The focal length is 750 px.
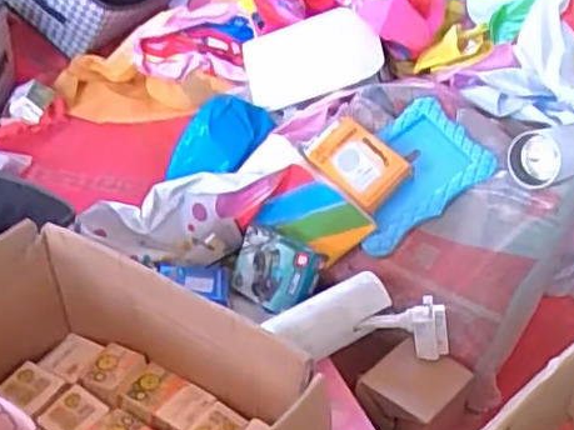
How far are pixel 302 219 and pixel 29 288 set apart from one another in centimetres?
40.8

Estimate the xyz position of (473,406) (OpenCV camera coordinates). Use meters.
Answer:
(0.260, 0.267, 1.004)

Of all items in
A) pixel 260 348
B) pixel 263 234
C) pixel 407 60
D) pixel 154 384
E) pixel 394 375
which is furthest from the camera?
pixel 407 60

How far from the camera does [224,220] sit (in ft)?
3.733

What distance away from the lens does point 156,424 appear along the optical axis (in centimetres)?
75.9

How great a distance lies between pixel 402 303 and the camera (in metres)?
0.987

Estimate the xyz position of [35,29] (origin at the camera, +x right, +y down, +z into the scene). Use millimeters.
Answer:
(-586, -434, 1892)

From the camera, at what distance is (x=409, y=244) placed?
1.039 m

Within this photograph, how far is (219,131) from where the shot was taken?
1206 mm

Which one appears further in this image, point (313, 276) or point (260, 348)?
point (313, 276)

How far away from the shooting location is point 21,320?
0.845 m

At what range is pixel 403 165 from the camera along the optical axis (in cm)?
107.3

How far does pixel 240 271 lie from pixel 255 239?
5.4cm

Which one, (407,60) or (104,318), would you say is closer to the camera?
(104,318)

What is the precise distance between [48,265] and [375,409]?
16.94 inches

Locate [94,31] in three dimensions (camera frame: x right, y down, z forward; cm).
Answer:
(-43.3, -41.5, 181.4)

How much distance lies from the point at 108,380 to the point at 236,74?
0.914m

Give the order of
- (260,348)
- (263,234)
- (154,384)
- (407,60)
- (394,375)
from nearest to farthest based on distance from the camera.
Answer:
(260,348) < (154,384) < (394,375) < (263,234) < (407,60)

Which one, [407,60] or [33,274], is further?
[407,60]

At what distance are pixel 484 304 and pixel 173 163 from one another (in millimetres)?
525

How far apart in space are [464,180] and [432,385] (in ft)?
0.948

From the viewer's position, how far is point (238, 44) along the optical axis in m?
1.497

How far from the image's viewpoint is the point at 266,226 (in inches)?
44.09
